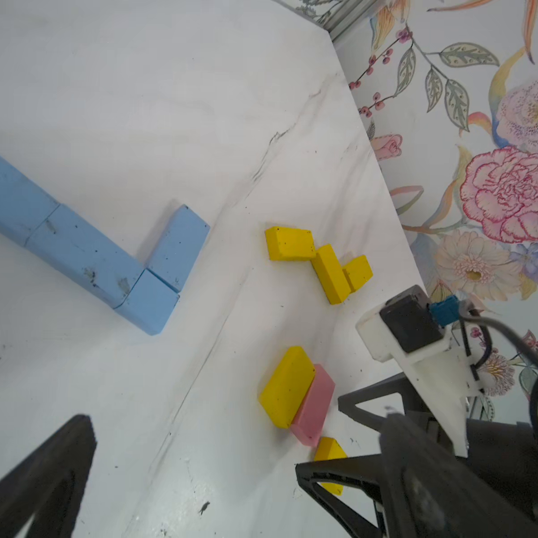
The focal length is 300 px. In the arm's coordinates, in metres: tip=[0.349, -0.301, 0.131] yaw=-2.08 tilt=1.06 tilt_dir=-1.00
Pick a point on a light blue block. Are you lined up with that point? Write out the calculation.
Light blue block: pixel (74, 247)
Where the gripper would land, going straight down: (113, 418)
Error right in the picture ≈ -0.042 m
Error up in the picture ≈ 0.086 m
Picture right, in the arm's axes = (cos(yaw), sin(yaw)) = (cos(-2.08), sin(-2.08)) = (-0.487, -0.873)
Picture up, in the arm's axes = (-sin(yaw), cos(yaw)) = (0.873, -0.487)
Move = error right × picture right + error up × picture up = -0.042 × (-0.487, -0.873) + 0.086 × (0.873, -0.487) = (0.096, -0.005) m
New position = tip + move = (0.349, -0.301) + (0.096, -0.005) = (0.445, -0.306) m
Distance to move = √(0.096² + (-0.005)²) = 0.096 m
Lined up (within 0.02 m)? 0.096 ≥ 0.02, so no
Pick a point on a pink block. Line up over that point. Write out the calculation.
Pink block: pixel (307, 424)
Where the gripper would land, going straight down: (113, 418)
Error right in the picture ≈ 0.159 m
Error up in the picture ≈ -0.008 m
Picture right, in the arm's axes = (cos(yaw), sin(yaw)) = (cos(-2.08), sin(-2.08)) = (-0.487, -0.873)
Picture up, in the arm's axes = (-sin(yaw), cos(yaw)) = (0.873, -0.487)
Move = error right × picture right + error up × picture up = 0.159 × (-0.487, -0.873) + (-0.008) × (0.873, -0.487) = (-0.084, -0.135) m
New position = tip + move = (0.349, -0.301) + (-0.084, -0.135) = (0.265, -0.436) m
Distance to move = √((-0.084)² + (-0.135)²) = 0.159 m
Already lined up (within 0.02 m)? 0.159 ≥ 0.02, so no
